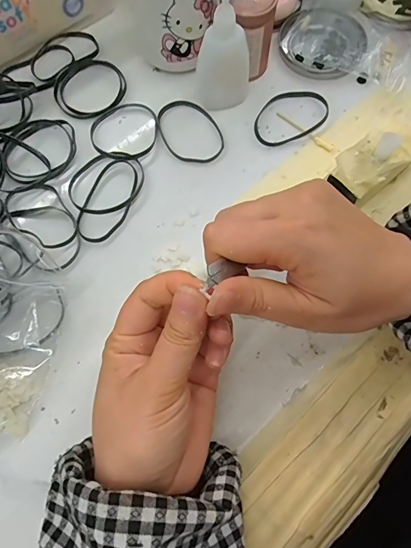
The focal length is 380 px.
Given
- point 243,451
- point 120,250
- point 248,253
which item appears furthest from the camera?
point 120,250

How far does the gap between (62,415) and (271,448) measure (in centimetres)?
14.2

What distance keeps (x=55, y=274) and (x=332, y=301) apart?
20.1 centimetres

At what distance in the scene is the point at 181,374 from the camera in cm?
18.4

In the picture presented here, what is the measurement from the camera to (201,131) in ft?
1.093

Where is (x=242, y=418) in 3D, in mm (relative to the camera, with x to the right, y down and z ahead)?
(25, 97, 259)

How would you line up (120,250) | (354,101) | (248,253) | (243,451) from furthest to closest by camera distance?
(354,101)
(120,250)
(243,451)
(248,253)

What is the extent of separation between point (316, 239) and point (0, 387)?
8.90 inches

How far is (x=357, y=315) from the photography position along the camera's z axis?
195mm

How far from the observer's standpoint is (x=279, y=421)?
10.08 inches

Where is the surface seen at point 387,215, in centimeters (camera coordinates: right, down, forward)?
(14.4, -4.6, 30.4)

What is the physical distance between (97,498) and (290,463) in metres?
0.128

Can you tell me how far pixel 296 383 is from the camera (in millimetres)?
265

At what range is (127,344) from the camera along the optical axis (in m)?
0.205

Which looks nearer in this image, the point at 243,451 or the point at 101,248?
the point at 243,451

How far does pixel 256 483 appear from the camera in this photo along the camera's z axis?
0.240 metres

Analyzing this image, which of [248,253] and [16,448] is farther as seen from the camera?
[16,448]

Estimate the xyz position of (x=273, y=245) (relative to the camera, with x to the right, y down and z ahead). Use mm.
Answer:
(32, -14, 181)

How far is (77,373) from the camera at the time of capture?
0.270m

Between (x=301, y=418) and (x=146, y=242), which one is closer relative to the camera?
(x=301, y=418)

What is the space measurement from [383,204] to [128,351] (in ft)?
0.758

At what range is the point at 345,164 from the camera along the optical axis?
27.7 cm

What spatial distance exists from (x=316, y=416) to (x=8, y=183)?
0.982 ft
